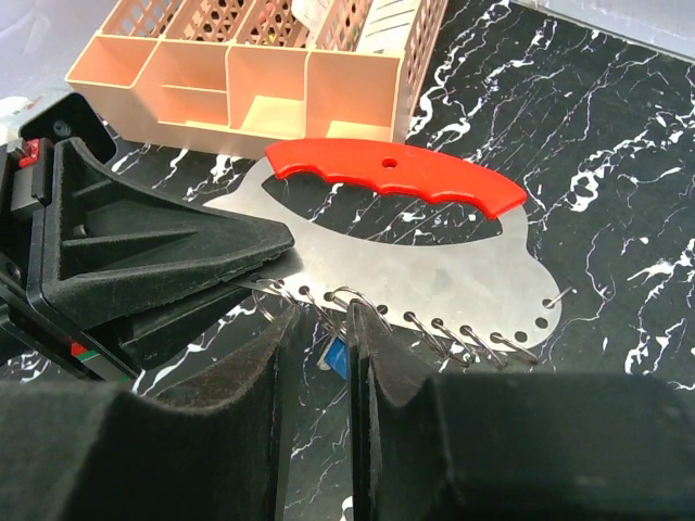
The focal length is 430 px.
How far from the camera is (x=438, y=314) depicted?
150 mm

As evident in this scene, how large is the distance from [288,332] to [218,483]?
2.23 inches

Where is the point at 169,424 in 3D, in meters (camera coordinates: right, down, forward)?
(-0.018, 0.016, 0.043)

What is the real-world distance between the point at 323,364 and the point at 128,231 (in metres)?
0.21

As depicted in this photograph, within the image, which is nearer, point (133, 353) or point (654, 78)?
point (133, 353)

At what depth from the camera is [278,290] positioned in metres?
0.16

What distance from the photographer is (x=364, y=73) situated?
371 mm

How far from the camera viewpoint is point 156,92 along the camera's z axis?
41.6 cm

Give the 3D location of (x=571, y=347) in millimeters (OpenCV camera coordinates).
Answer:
(168, 63, 318)

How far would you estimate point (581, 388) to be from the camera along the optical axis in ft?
0.11

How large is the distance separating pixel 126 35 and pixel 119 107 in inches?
3.89

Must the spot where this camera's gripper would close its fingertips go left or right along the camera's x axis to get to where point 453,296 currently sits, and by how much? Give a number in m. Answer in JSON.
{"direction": "right", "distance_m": 0.046}

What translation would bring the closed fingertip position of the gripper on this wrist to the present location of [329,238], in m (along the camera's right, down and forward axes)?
(0.001, -0.027, 0.019)

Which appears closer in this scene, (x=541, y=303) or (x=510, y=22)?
(x=541, y=303)

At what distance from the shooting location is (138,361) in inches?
6.64

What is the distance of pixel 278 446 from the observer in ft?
0.31

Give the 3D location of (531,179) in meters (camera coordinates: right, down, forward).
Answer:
(0.164, -0.076, 0.380)

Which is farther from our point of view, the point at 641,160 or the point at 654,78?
the point at 654,78

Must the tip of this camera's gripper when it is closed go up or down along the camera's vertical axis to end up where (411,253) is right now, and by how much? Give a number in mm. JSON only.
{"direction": "up", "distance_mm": 21}

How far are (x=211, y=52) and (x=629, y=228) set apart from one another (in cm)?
40.2

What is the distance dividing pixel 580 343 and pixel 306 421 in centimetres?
21.6

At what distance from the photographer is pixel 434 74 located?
450 mm

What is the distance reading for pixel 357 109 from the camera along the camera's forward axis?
0.42 metres

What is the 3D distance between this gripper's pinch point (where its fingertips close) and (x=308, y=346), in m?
0.21

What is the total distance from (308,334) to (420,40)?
29.9cm

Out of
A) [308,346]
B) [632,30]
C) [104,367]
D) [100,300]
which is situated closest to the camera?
[100,300]

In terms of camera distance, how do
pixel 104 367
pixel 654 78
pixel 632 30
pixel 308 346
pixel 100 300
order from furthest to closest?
pixel 632 30
pixel 654 78
pixel 308 346
pixel 104 367
pixel 100 300
